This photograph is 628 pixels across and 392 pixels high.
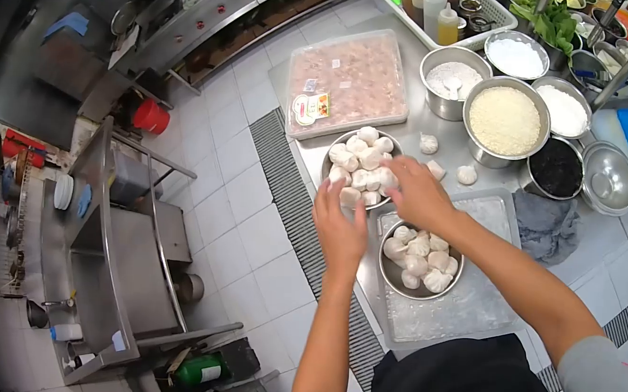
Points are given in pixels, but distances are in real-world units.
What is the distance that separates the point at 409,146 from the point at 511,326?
0.460 m

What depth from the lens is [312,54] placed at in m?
0.718

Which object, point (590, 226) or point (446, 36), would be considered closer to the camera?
point (590, 226)

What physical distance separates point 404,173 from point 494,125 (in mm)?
202

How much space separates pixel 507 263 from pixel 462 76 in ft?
1.456

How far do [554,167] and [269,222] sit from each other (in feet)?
4.394

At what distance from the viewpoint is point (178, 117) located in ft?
6.726

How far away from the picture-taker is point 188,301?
1.512 meters

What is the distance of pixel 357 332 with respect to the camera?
0.734m

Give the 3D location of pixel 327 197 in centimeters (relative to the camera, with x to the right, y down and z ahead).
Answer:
(2.2, 0.2, 47.0)

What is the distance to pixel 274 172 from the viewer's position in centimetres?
159.3

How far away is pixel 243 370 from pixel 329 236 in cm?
127.6

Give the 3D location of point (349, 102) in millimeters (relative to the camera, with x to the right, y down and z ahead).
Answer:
(74, -219, 653)

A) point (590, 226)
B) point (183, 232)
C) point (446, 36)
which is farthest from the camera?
point (183, 232)

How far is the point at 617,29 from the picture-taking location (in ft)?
1.151

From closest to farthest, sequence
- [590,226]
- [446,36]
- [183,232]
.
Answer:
[590,226]
[446,36]
[183,232]

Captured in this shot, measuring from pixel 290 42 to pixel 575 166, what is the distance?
1.785m

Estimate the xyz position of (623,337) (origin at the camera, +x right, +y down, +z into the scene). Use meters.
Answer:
(1.050, 0.481, 0.474)

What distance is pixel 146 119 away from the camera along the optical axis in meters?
1.952

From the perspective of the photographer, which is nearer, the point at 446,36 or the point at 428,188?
the point at 428,188

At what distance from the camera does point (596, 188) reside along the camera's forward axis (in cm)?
39.9

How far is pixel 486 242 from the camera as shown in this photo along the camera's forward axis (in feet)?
1.107

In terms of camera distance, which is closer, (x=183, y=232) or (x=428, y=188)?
(x=428, y=188)
